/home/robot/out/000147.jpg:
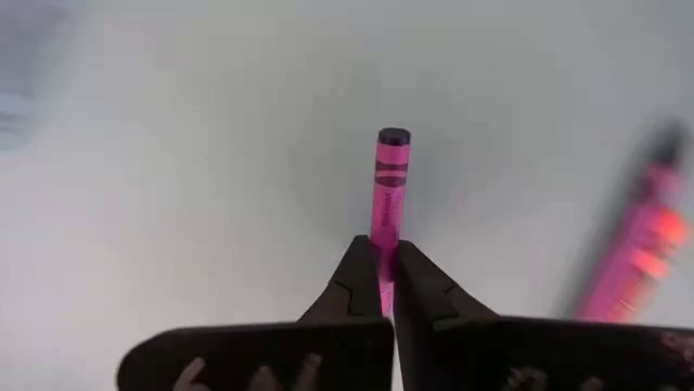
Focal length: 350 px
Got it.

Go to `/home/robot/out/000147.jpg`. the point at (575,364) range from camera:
1.5 inches
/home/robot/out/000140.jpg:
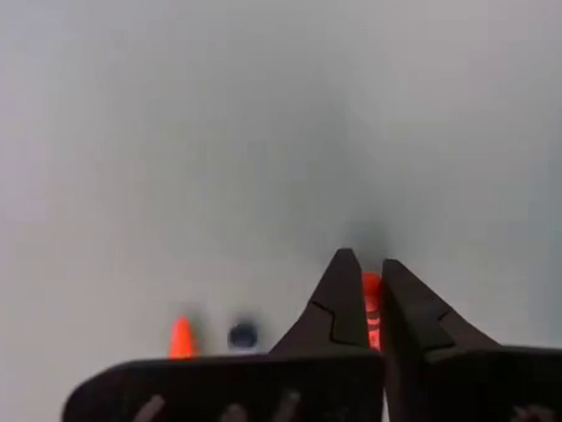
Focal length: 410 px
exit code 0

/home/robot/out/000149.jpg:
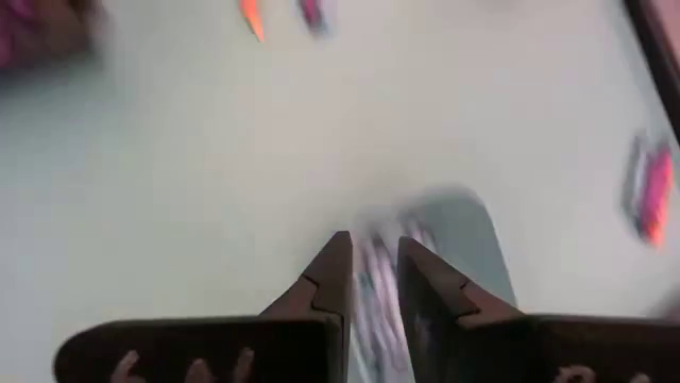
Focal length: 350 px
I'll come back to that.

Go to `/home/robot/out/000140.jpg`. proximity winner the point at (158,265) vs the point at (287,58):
The point at (287,58)
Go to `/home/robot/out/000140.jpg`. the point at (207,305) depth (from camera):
4.9 inches
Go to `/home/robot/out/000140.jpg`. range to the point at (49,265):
5.0 inches
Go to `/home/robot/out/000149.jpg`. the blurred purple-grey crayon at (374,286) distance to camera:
9.2 inches
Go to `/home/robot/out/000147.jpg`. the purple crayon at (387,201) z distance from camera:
3.7 inches
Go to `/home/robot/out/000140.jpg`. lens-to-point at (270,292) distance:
4.8 inches
